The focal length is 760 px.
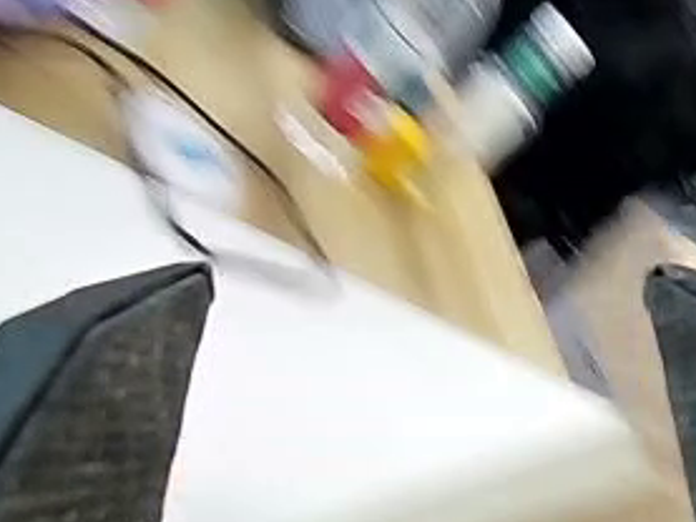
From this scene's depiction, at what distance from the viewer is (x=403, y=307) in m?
0.552

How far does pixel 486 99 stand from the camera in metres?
0.656

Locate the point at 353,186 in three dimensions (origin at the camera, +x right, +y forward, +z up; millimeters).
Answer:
(5, 649, 63)

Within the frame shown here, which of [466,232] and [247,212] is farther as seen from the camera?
[466,232]

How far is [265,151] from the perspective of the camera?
1.891 ft

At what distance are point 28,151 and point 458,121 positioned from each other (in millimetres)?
387

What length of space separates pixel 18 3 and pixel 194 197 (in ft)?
0.453

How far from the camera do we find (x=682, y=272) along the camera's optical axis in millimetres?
87

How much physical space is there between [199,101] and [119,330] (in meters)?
0.496

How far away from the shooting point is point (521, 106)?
0.662 metres

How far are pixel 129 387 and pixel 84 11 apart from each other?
46.3 centimetres

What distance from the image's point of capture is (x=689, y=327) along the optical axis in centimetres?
8.3

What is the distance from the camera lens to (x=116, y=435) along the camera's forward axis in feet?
0.260

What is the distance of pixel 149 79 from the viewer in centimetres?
51.7

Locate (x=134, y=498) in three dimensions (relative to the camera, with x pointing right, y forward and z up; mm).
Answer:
(-22, 84, -25)

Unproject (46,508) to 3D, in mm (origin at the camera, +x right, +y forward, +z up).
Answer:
(-25, 67, -20)

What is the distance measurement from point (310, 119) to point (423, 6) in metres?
0.124

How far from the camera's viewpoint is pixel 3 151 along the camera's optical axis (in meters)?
0.373

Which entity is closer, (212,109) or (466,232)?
(212,109)
